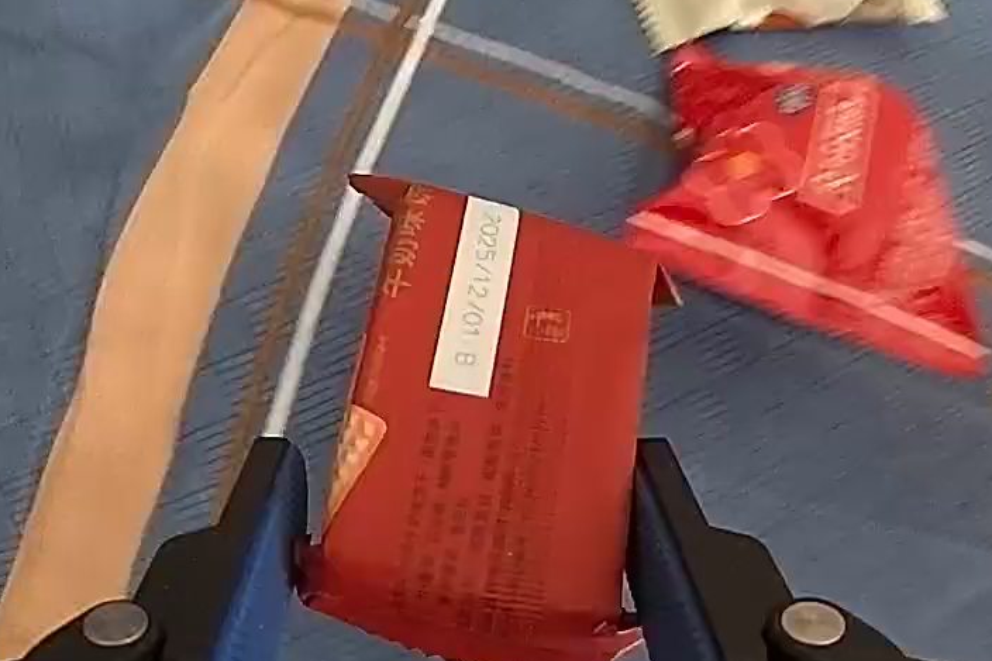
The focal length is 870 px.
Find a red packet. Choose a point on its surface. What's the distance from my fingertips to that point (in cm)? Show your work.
Where the fingertips would meet: pixel (452, 466), depth ≈ 13.1 cm
Red packet: pixel (475, 527), depth ≈ 9.8 cm
Forward = object depth − fingertip depth = 9.8 − 13.1 = -3.3 cm
Right of the fingertips ≈ 0.3 cm
Down from the fingertips ≈ -0.1 cm
Total distance = √(forward² + right² + down²) = √((-3.3)² + 0.3² + (-0.1)²) = 3.3 cm
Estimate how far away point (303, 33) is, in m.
0.205
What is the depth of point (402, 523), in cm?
9.8
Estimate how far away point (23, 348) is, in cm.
17.0
